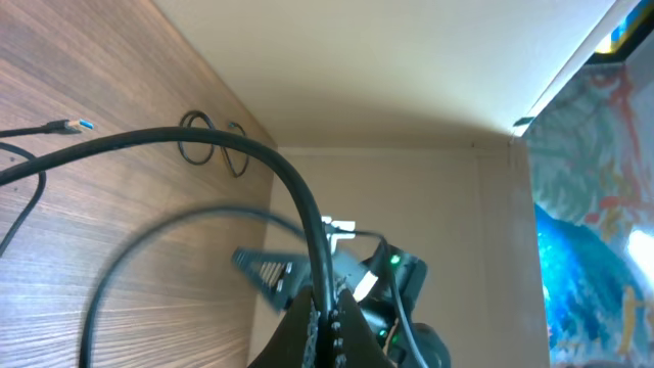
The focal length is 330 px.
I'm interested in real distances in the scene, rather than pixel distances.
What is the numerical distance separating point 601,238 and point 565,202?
28.2cm

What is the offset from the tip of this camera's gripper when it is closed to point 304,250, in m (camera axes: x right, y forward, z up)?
(-0.071, 0.918, -0.167)

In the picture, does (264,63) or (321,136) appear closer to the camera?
(264,63)

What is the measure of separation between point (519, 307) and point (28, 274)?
0.989 meters

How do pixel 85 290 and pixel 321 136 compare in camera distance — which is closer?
pixel 85 290

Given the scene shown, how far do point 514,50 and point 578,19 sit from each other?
10.0 centimetres

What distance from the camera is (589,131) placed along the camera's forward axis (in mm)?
2249

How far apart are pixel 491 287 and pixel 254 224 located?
2.222 ft

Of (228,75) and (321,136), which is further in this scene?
(321,136)

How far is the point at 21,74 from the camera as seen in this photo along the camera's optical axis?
1.240ft

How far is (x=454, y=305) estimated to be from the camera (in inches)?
34.79

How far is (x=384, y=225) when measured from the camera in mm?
986

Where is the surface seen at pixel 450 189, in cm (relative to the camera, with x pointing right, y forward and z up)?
(35.9, 97.2, -1.3)

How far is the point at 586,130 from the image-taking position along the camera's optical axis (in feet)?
7.395

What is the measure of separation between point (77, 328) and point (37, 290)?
0.280ft

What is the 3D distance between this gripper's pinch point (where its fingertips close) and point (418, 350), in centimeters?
31.3

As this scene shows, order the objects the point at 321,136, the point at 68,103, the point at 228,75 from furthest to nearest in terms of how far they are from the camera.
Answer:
the point at 321,136, the point at 228,75, the point at 68,103

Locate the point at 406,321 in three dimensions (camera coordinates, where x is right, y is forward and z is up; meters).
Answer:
(0.090, 0.379, -0.156)

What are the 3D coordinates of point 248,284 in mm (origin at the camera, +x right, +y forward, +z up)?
(-228, 955, -287)

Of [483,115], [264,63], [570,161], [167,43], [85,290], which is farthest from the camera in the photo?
[570,161]

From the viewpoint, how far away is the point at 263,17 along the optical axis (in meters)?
0.586

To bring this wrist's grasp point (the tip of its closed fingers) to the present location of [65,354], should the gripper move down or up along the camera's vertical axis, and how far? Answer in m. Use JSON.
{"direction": "down", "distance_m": 0.192}

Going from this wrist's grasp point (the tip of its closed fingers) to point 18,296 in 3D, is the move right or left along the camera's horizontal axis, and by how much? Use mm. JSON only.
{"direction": "left", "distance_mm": 358}

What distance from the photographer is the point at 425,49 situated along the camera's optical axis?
623 mm

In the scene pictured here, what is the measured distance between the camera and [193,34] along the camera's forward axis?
2.110ft

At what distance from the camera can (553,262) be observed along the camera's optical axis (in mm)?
2041

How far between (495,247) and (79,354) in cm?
92.0
